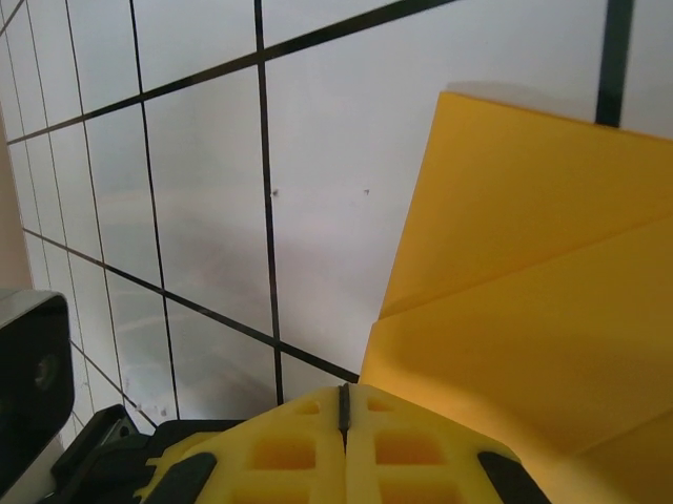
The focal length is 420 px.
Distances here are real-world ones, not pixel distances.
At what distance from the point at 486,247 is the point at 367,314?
0.043 metres

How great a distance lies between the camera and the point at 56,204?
1.191 ft

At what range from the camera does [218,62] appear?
0.497 feet

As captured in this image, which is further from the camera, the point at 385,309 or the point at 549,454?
the point at 385,309

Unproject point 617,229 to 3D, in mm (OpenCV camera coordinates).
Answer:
(50, -5, 73)

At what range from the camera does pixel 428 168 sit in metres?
0.097

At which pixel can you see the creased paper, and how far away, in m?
[526,295], 0.085 m

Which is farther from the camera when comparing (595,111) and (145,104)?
(145,104)

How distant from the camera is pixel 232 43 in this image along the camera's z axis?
144 millimetres

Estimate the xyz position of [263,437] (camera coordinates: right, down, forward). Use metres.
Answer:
(-0.012, 0.030, 0.070)

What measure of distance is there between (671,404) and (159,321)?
22.9 cm

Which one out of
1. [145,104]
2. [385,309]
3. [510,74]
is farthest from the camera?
[145,104]

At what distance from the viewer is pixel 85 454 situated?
0.484ft

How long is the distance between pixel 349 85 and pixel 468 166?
0.137ft

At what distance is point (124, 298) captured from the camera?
273mm

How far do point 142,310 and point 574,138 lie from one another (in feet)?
0.808

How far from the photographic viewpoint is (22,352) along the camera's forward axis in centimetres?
10.8

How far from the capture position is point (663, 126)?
2.62 inches
